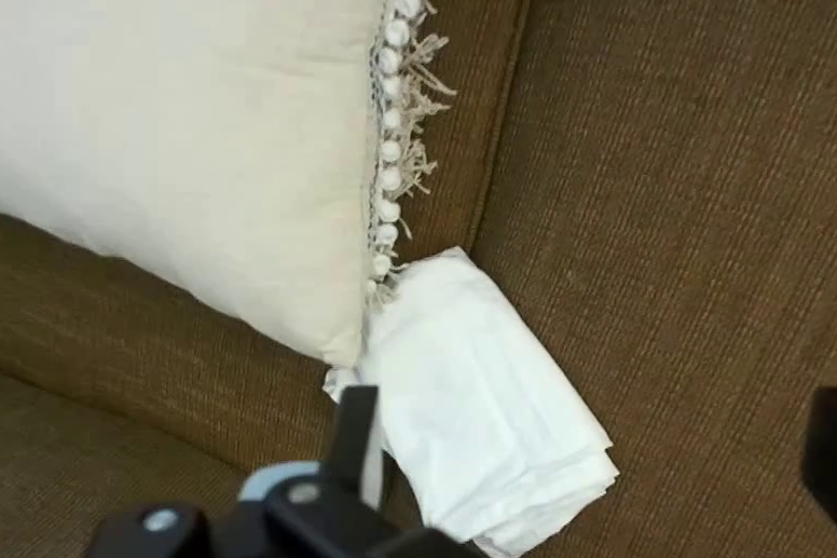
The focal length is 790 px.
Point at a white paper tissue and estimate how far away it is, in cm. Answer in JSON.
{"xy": [499, 441], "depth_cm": 52.9}
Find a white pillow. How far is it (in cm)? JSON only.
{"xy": [120, 91], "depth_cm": 46.8}
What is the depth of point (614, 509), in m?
0.54
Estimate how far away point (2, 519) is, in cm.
53.6
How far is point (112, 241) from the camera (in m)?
0.51
